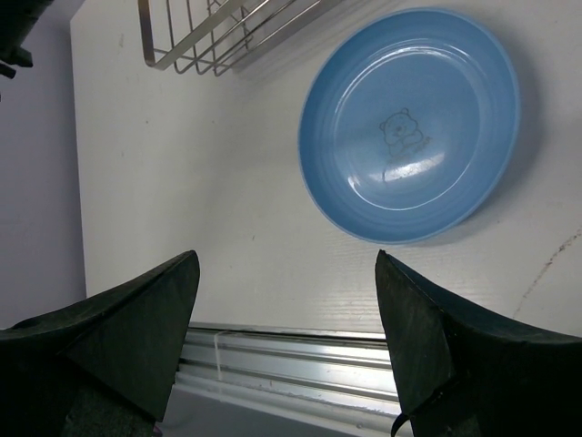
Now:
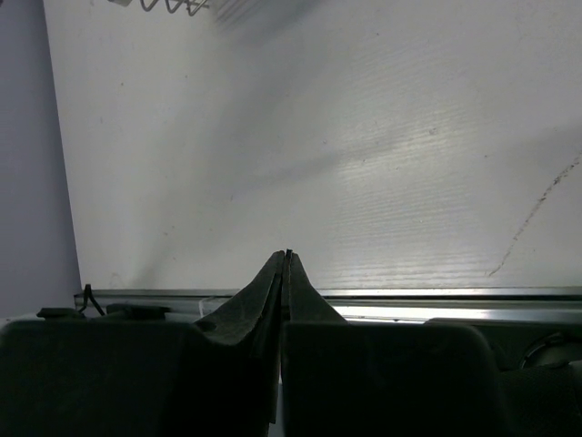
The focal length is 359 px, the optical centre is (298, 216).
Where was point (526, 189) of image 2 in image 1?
[534, 254]
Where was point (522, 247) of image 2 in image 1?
[531, 304]
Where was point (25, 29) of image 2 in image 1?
[52, 63]
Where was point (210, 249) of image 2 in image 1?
[229, 286]
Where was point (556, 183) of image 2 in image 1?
[561, 250]
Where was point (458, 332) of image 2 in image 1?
on the gripper
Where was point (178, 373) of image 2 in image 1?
on the gripper
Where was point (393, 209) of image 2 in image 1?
[412, 262]
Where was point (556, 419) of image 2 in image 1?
on the gripper
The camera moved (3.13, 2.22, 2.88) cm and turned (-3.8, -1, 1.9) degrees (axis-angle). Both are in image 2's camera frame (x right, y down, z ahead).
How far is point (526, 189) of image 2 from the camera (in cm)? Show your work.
Same point in image 1: (534, 254)
Lens distortion: small
Corrected for the turn = (534, 254) rotated by (3.8, 1, -1.9) degrees = (543, 222)
Disparity in y = 222 - 189 = 33 px
Pixels from centre = 222 - 216 = 6 px
Depth = (focal length * move down - pixels from centre * move ahead) / disparity = (359 * 2.22 - 6 * 2.88) / 33 = (796.98 - 17.28) / 33 = 779.7 / 33 = 23.6 cm
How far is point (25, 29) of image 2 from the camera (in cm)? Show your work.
Same point in image 1: (52, 63)
Lens distortion: small
Corrected for the turn = (52, 63) rotated by (3.8, 1, -1.9) degrees = (48, 44)
Disparity in x = 48 - 25 = 23 px
Pixels from centre = 48 - 298 = -250 px
Depth = (focal length * move right - pixels from centre * move ahead) / disparity = (359 * 3.13 - (-250) * 2.88) / 23 = (1123.67 - (-720)) / 23 = 1843.67 / 23 = 80.2 cm
